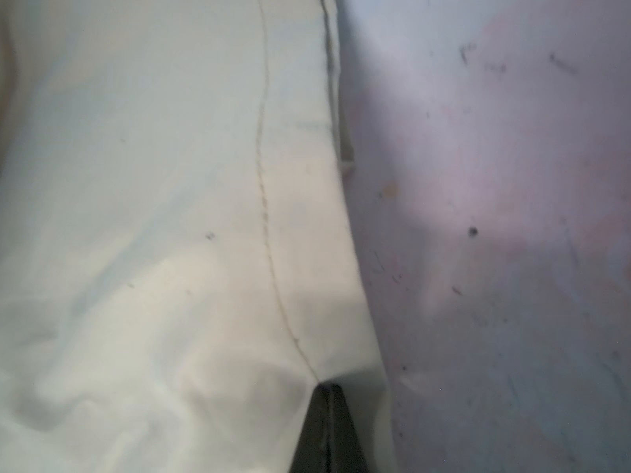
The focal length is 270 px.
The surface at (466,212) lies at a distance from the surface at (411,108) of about 4 centimeters.
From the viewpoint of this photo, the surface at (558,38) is 9 centimeters away.
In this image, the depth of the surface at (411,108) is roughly 10 centimeters.
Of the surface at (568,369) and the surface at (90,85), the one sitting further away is the surface at (90,85).
